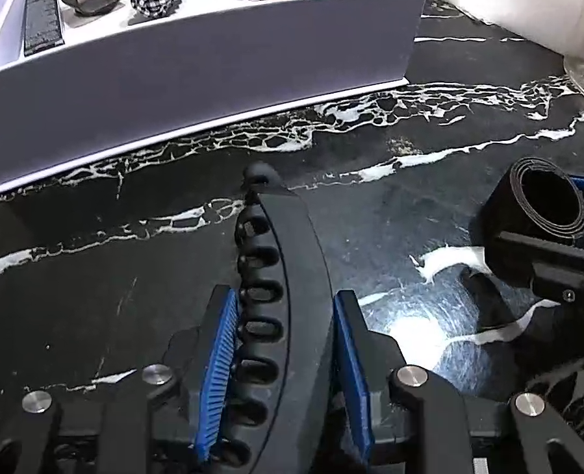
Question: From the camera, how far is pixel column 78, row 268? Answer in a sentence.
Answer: It's roughly 0.133 meters from the lens.

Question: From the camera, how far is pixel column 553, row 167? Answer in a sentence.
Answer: It's roughly 0.142 meters from the lens.

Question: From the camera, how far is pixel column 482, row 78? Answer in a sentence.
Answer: It's roughly 0.219 meters from the lens.

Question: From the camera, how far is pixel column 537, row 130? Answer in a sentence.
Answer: It's roughly 0.197 meters from the lens.

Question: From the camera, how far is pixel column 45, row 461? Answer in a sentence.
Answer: It's roughly 0.055 meters from the lens.

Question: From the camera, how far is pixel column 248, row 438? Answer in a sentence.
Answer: It's roughly 0.092 meters from the lens.

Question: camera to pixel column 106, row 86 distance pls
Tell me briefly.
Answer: About 0.134 meters from the camera.

